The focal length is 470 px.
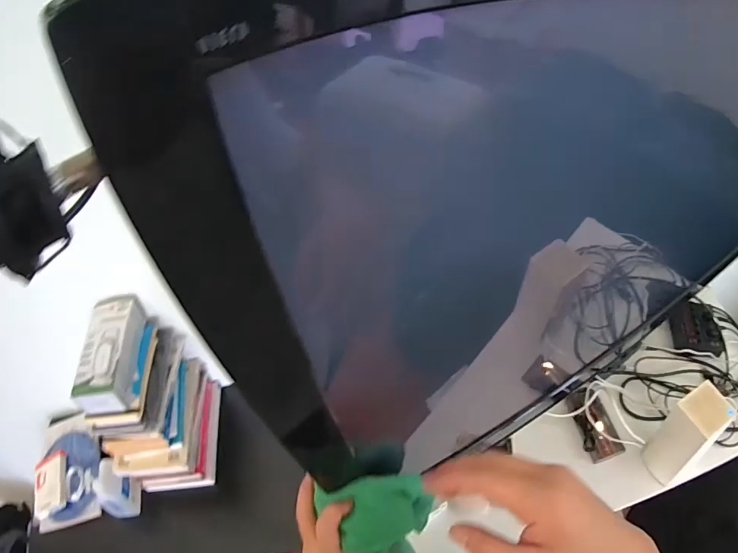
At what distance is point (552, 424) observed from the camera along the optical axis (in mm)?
718

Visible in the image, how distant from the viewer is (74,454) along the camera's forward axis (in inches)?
34.59

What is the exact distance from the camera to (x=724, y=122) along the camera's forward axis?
133.4 centimetres

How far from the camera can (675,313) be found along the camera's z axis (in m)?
0.789

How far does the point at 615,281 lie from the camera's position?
881mm

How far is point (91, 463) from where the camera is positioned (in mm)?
862

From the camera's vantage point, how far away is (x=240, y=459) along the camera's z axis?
1.476 metres

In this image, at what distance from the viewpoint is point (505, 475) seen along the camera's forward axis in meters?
0.256

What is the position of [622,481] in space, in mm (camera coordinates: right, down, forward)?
(409, 344, 636)

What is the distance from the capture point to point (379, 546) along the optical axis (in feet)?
1.376

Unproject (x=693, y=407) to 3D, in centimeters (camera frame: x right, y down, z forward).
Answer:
(43.6, 17.9, 50.5)
